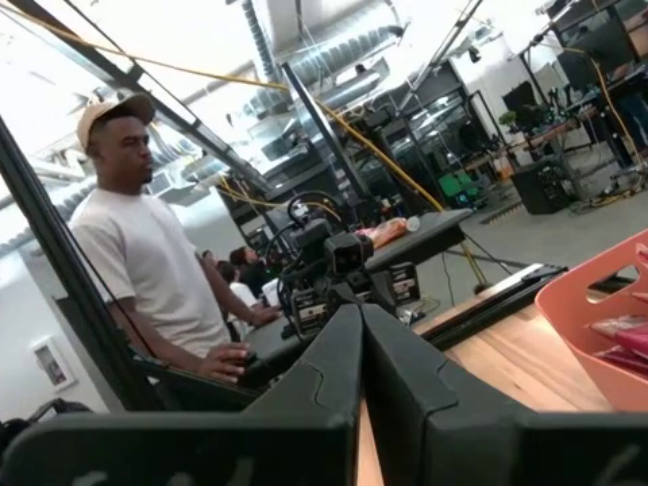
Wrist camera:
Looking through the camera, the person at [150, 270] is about 1.0m away.
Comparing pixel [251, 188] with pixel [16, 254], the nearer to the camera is pixel [16, 254].
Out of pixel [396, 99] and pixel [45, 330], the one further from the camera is pixel [396, 99].
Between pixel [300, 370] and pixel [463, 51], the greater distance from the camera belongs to pixel [463, 51].
